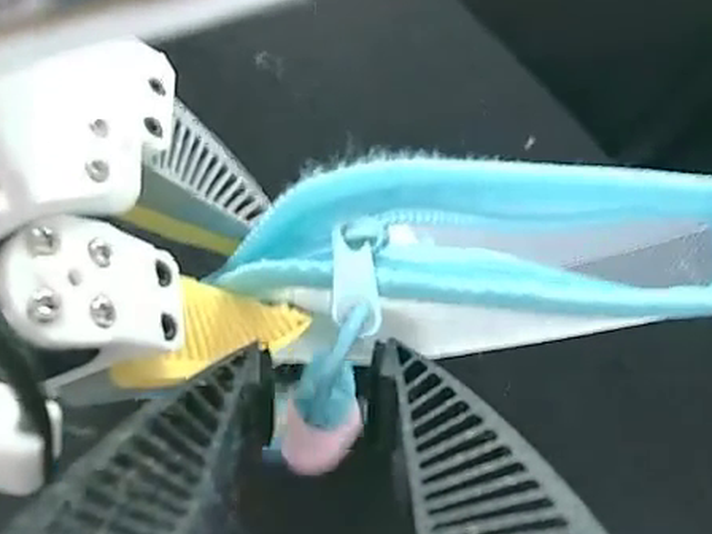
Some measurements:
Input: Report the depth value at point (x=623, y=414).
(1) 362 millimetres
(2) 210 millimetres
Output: (1)
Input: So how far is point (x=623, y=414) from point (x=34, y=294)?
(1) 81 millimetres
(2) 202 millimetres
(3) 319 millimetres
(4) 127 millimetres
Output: (3)
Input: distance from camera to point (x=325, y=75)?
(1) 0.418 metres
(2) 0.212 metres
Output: (1)
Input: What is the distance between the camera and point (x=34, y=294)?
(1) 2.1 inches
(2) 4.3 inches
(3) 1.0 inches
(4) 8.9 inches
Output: (2)
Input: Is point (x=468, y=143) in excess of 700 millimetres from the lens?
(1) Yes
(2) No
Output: (2)
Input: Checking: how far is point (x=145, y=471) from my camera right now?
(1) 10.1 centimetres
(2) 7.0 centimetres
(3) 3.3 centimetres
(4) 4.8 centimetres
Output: (1)
